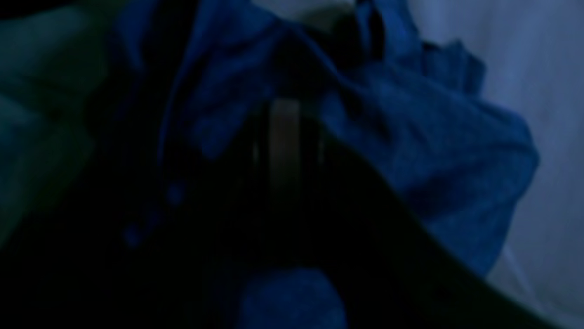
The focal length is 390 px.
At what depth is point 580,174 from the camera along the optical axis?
21.5cm

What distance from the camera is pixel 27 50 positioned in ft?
0.668

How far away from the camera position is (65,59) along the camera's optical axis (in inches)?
8.06

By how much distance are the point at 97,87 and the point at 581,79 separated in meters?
0.273

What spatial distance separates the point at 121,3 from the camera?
0.209 meters

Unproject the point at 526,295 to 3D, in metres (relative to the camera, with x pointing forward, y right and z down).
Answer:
(0.205, 0.124, 0.069)

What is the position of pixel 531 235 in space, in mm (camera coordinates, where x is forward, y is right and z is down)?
(209, 130, 38)

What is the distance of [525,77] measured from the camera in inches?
8.61

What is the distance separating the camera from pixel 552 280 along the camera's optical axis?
0.207 meters

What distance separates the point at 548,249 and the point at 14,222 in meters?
0.281

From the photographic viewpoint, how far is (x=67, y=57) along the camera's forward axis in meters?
0.205

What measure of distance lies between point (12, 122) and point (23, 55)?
0.119 ft

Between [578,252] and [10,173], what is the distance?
0.999 ft

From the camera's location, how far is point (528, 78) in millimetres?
219

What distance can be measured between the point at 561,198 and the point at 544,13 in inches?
4.28

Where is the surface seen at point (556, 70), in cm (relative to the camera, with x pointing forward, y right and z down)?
(22.0, 15.4, -5.5)

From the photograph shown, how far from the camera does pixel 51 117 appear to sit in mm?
202

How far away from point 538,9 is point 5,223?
31.8 centimetres
